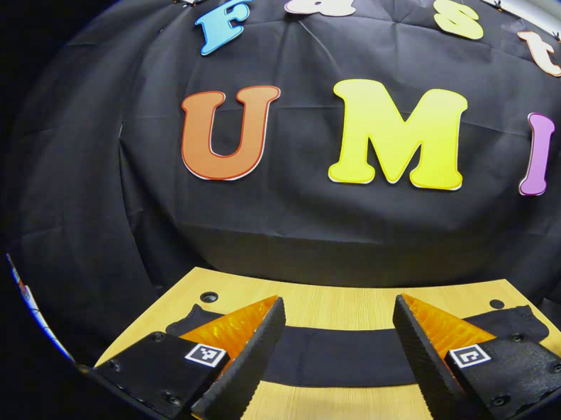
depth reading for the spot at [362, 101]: 44.9 centimetres
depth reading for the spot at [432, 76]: 37.5 centimetres
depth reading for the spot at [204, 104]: 57.8 centimetres
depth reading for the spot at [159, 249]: 74.0 centimetres
